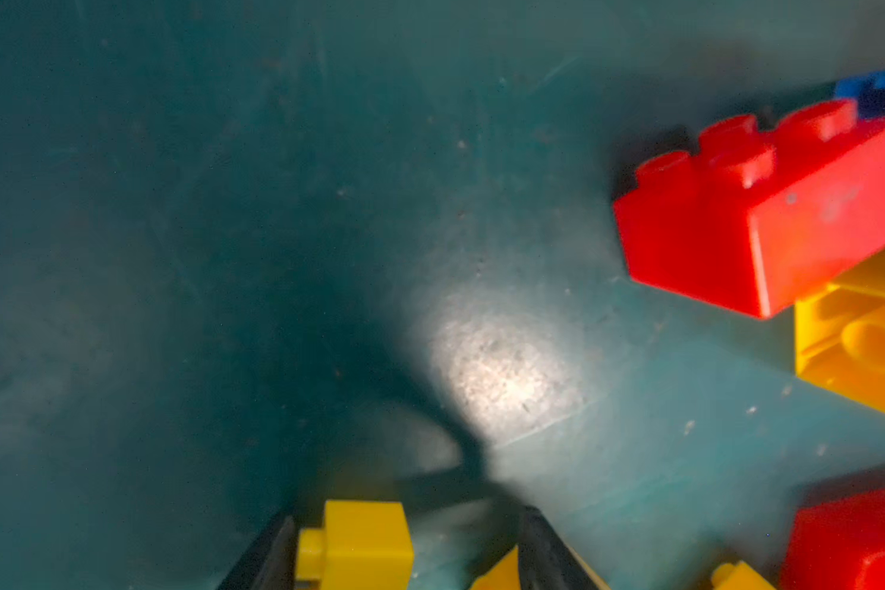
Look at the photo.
fingertips—the yellow lego located at column 367, row 552 distance, in cm?
=> 1.4cm
